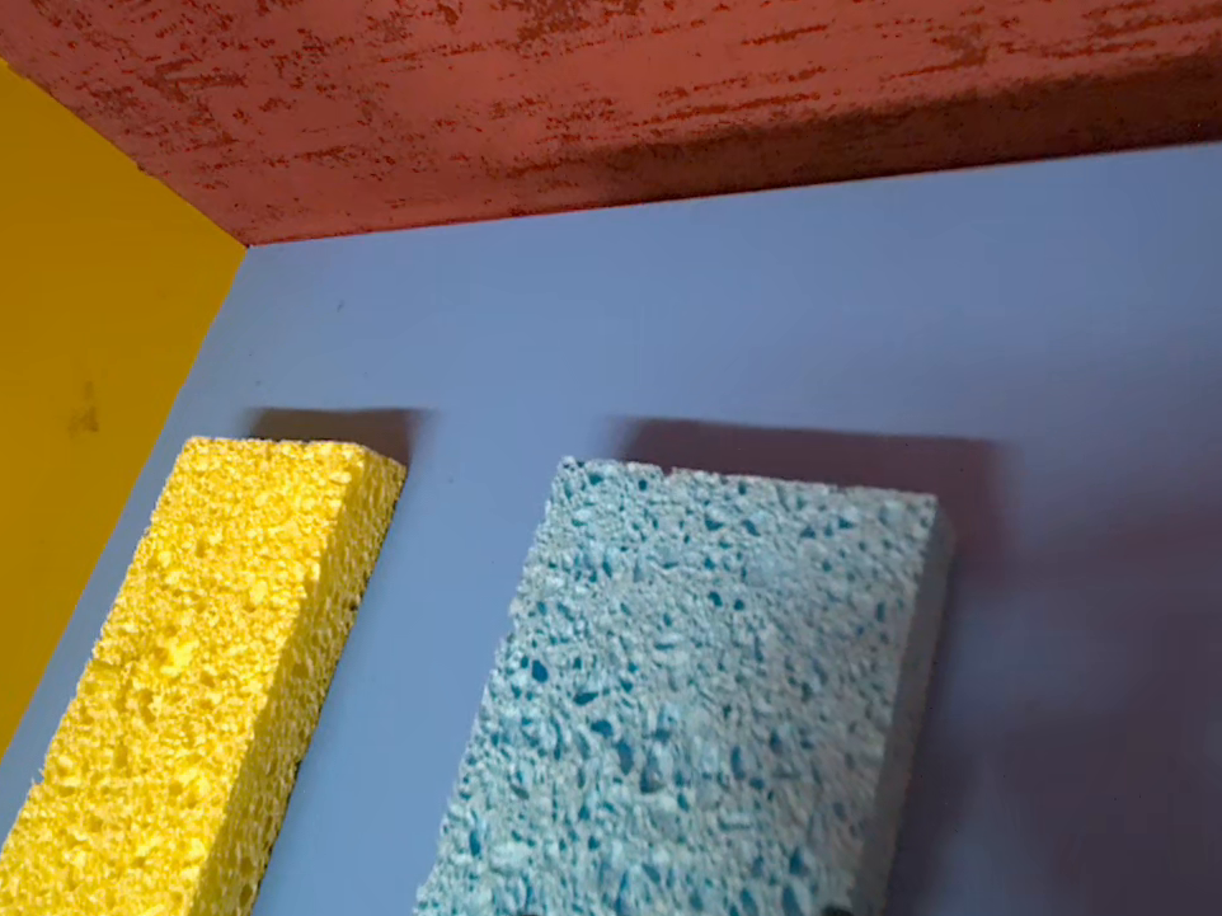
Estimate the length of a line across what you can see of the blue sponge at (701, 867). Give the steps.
Physical span ≈ 7.4 cm
Opposite edges: (452, 800), (877, 914)
Span in the image = √((877 - 452)² + (914 - 800)²) = 440 px
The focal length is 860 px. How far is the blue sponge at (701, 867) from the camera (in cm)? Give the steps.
Depth = focal length × physical span / span in the image = 860 × 7.4 / 440 = 14.5 cm
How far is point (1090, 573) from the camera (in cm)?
13.4
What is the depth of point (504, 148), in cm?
45.5
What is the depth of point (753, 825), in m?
0.127
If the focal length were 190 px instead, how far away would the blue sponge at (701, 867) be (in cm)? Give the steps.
Depth = focal length × physical span / span in the image = 190 × 7.4 / 440 = 3.2 cm
